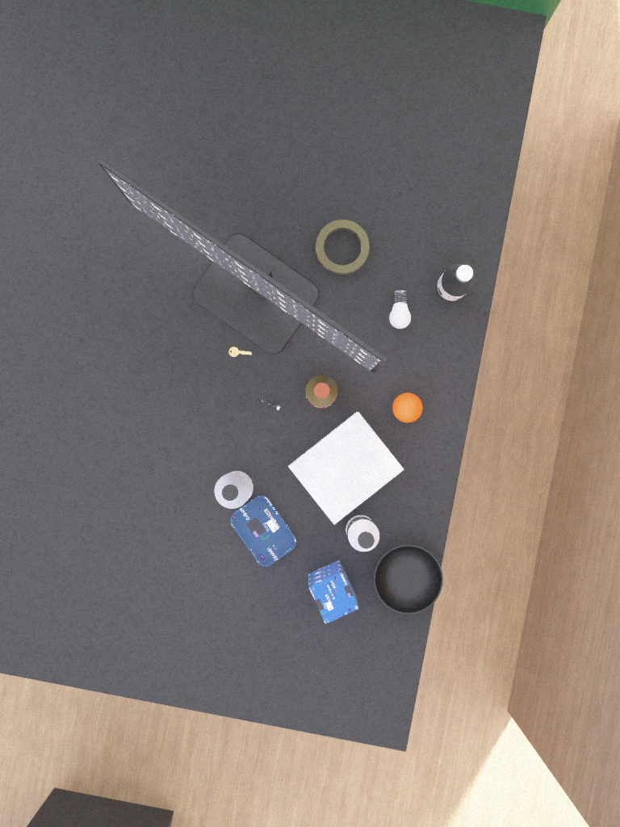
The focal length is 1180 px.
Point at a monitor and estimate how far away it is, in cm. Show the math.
Location: (240, 297)
Endpoints: (207, 310), (255, 242)
Size in pixels = sqrt((255 - 207)^2 + (310 - 242)^2) = 83 px
True size ≈ 16.8 cm
Depth = focal length * true size / size in pixels = 1180 * 16.8 / 83 = 238.8 cm
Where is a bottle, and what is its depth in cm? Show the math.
Location: (454, 283)
Endpoints: (444, 272), (465, 293)
Size in pixels = sqrt((465 - 444)^2 + (293 - 272)^2) = 30 px
True size ≈ 5.7 cm
Depth = focal length * true size / size in pixels = 1180 * 5.7 / 30 = 224.2 cm
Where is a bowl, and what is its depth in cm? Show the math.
Location: (408, 579)
Endpoints: (383, 555), (432, 603)
Size in pixels = sqrt((432 - 383)^2 + (603 - 555)^2) = 69 px
True size ≈ 13.7 cm
Depth = focal length * true size / size in pixels = 1180 * 13.7 / 69 = 234.3 cm
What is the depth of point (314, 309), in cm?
190.9
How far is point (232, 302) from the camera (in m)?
2.376
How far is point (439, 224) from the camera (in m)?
2.388
